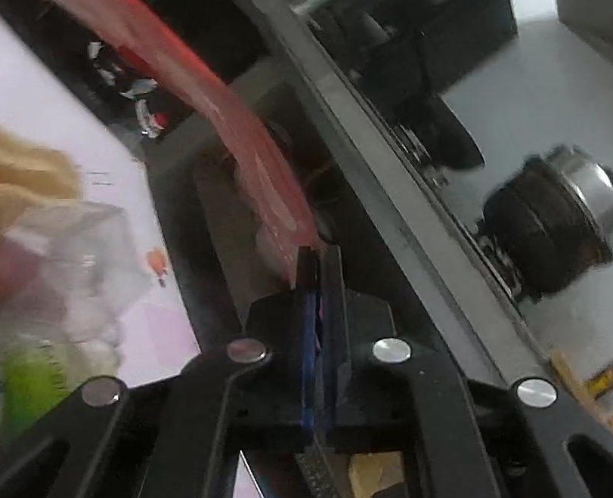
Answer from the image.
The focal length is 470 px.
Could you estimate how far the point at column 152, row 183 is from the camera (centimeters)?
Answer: Approx. 123.0 centimeters.
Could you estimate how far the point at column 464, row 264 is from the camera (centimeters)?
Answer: Approx. 69.5 centimeters.
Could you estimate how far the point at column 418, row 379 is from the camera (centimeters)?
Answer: Approx. 7.7 centimeters.
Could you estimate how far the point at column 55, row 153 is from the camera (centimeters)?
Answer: Approx. 24.6 centimeters.
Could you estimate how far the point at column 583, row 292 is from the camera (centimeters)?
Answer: Approx. 104.1 centimeters.
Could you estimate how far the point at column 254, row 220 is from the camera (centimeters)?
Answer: Approx. 118.9 centimeters.
